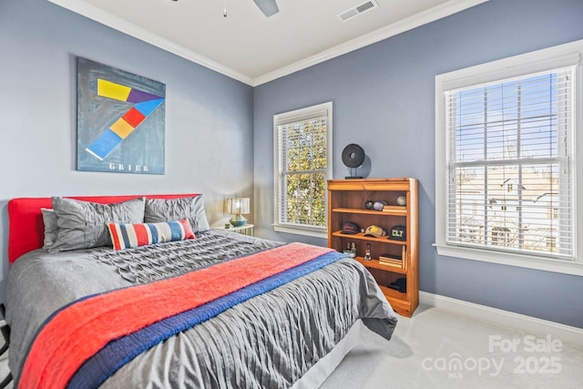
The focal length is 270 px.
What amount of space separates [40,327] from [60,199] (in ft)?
4.80

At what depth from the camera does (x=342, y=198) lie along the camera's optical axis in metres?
3.28

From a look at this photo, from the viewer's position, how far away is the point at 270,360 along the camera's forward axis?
3.75 feet

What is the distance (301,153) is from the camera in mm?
3797

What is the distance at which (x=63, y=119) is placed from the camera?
8.05ft

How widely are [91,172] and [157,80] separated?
1282mm

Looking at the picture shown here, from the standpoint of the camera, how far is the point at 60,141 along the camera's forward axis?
2.45 m

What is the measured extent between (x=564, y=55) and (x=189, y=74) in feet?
12.3

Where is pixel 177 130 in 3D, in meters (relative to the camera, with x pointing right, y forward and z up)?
(-1.43, 3.33, 0.80)

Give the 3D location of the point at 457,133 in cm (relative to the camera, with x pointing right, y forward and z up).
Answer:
(161, 257, 59)

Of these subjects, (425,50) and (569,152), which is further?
(425,50)

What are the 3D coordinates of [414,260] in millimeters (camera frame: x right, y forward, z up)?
(1206, 2613, -646)

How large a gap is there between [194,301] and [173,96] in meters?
2.88

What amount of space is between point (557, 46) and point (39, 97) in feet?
14.2

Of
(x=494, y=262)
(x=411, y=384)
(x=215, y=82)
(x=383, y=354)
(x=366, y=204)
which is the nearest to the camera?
(x=411, y=384)

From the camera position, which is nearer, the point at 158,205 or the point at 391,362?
the point at 391,362

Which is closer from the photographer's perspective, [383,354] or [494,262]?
[383,354]

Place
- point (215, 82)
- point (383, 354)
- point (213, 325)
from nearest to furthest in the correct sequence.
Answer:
point (213, 325), point (383, 354), point (215, 82)

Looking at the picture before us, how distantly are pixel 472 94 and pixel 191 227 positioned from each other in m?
3.06

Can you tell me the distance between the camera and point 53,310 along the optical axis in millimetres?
1169

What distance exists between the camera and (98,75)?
2.64m

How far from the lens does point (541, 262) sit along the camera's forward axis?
2158mm

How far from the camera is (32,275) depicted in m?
1.64
